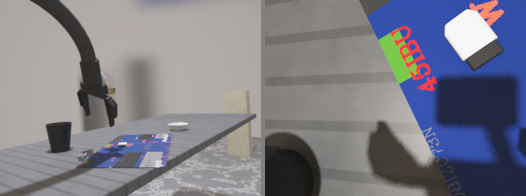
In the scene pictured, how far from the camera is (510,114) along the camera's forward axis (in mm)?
170

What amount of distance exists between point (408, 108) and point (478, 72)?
64mm

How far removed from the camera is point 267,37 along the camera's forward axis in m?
0.25

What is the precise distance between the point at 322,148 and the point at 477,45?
0.17m

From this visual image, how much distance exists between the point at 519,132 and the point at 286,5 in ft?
0.84

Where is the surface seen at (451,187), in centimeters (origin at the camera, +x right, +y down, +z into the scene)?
(4.4, 7.2, 17.9)

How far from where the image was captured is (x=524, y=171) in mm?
164

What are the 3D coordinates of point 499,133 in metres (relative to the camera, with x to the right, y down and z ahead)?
(0.080, 0.027, 0.171)

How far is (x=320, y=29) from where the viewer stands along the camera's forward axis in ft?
0.75

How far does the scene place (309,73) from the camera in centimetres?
22.9

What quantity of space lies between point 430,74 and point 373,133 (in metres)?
0.07

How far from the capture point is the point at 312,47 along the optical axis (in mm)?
230

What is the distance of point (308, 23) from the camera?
23.3 cm

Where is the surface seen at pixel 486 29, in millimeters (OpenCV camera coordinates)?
(68, -52, 169)

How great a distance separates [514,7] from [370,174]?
18.2cm

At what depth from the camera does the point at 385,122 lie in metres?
0.20

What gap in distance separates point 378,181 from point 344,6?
6.64 inches

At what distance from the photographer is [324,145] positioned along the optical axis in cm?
21.8
